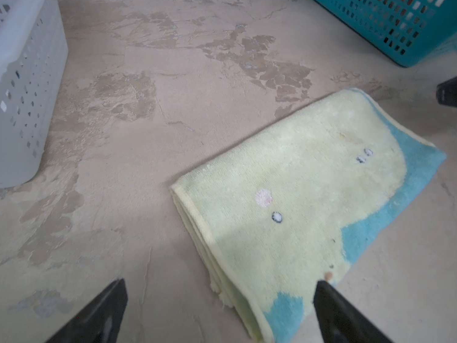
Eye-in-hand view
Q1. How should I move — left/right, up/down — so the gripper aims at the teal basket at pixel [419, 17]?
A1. I'd say 275 mm to the right and 116 mm up.

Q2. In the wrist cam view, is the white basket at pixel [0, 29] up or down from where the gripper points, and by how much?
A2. About 96 mm up.

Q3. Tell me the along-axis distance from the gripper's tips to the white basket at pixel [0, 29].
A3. Roughly 94 mm ahead of the tips.

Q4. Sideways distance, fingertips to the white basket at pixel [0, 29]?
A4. Should be 141 mm to the left.

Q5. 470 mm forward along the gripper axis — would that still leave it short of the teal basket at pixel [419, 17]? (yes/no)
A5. no

